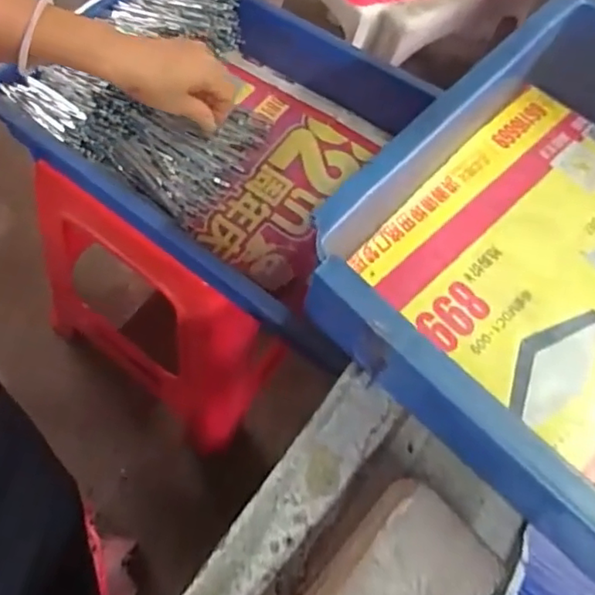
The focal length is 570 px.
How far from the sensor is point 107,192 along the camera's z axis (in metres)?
0.448

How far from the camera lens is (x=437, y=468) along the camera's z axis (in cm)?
31.7

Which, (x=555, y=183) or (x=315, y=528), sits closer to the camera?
(x=315, y=528)

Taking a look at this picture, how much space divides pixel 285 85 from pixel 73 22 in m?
0.281

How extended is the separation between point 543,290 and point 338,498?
17.0cm

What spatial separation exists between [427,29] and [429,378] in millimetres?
757

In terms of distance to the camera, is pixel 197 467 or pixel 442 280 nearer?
pixel 442 280

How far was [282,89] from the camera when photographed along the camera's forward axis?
0.617 m

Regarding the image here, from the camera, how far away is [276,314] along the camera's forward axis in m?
0.437

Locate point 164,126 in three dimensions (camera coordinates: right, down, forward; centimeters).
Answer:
(-13.3, -17.2, 53.4)

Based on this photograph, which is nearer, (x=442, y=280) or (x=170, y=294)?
(x=442, y=280)

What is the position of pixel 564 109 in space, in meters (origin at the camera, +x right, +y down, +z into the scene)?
(0.188, -0.139, 0.423)

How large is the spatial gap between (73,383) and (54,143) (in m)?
0.607

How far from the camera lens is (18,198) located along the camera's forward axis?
1.028 m

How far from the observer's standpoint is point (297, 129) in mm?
596

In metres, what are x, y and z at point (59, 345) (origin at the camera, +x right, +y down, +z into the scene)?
(-0.419, 0.078, 0.983)

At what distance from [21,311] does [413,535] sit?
882 mm

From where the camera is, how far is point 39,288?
0.985m

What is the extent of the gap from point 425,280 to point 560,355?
0.255 ft

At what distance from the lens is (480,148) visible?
0.395 m

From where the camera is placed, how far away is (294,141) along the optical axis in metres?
0.589

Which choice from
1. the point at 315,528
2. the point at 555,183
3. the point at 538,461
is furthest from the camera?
the point at 555,183

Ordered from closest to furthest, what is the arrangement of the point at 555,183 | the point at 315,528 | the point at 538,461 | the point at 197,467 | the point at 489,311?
the point at 538,461, the point at 315,528, the point at 489,311, the point at 555,183, the point at 197,467
